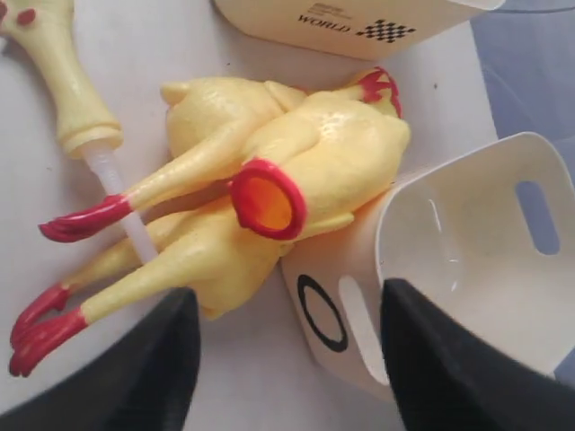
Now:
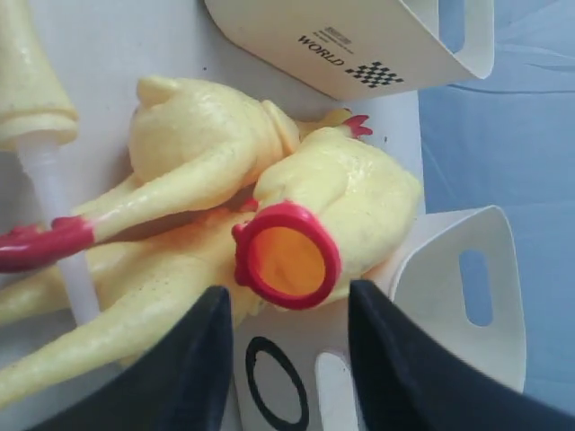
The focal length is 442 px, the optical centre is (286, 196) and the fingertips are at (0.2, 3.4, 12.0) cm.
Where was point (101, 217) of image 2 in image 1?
[134, 192]
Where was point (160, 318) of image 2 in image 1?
[191, 257]
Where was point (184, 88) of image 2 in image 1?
[192, 87]
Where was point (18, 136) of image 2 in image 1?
[80, 147]
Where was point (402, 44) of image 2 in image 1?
out of view
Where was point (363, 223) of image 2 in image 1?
[331, 165]
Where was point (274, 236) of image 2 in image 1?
[256, 187]
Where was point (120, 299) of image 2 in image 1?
[165, 249]
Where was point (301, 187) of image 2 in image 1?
[269, 144]
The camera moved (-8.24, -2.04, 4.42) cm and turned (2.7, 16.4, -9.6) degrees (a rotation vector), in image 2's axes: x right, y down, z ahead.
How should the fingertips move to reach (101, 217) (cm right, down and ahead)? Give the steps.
Same point in image 1: (134, 192)
Lens distortion: small
With the camera's turn undone = (134, 192) rotated by (-2.7, -16.4, 9.6) degrees = (-25, 173)
Shift in x = -25 - 101 = -126 px
Pixels from centre = -25 - 286 = -311 px
Depth = (focal length · move right - pixels from centre · move ahead) / shift = (442 · (-8.24) - (-311) · 4.42) / (-126) = (-3642.08 - (-1374.62)) / (-126) = -2267.46 / (-126) = 18.0 cm
Right of the camera = (x - centre x) · depth / focal length = (101 - 286) · 18.0 / 442 = -7.5 cm
Down from the camera = (y - centre y) · depth / focal length = (217 - 196) · 18.0 / 442 = 0.9 cm
From the fingertips = (right, down, depth) - fingertips = (-7.5, 0.9, 18.0) - (0.2, 3.4, 12.0) = (-7.7, -2.5, 6.0) cm
Between the fingers? no
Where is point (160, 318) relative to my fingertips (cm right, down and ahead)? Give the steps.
Same point in image 1: (191, 257)
Lens distortion: small
With the camera's turn undone = (191, 257) rotated by (-2.7, -16.4, 9.6) degrees = (33, 256)
Shift in x = 33 - 160 = -127 px
Pixels from centre = 33 - 286 = -253 px
Depth = (focal length · move right - pixels from centre · move ahead) / shift = (442 · (-8.24) - (-253) · 4.42) / (-127) = (-3642.08 - (-1118.26)) / (-127) = -2523.82 / (-127) = 19.9 cm
Right of the camera = (x - centre x) · depth / focal length = (160 - 286) · 19.9 / 442 = -5.7 cm
Down from the camera = (y - centre y) · depth / focal length = (318 - 196) · 19.9 / 442 = 5.5 cm
From the fingertips = (right, down, depth) - fingertips = (-5.7, 5.5, 19.9) - (0.2, 3.4, 12.0) = (-5.9, 2.1, 7.9) cm
Between the fingers? no
